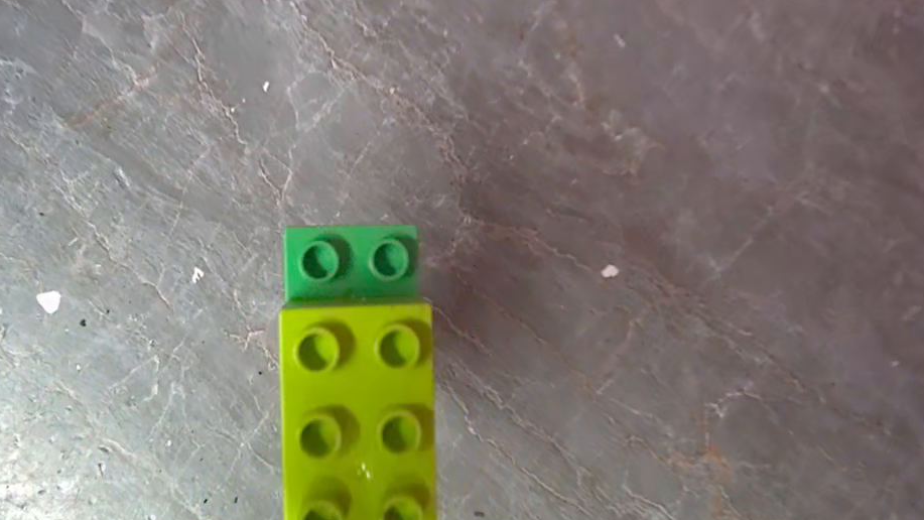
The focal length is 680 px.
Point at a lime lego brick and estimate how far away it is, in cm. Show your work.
Location: (355, 351)
Opposite edges: (283, 484), (435, 481)
Apparent span = sqrt((435 - 283)**2 + (484 - 481)**2) = 152 px
Actual span ~ 3.1 cm
Depth = focal length * actual span / apparent span = 680 * 3.1 / 152 = 13.9 cm
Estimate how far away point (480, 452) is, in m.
0.30
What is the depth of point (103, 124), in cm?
28.1
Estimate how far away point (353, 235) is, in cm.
15.8
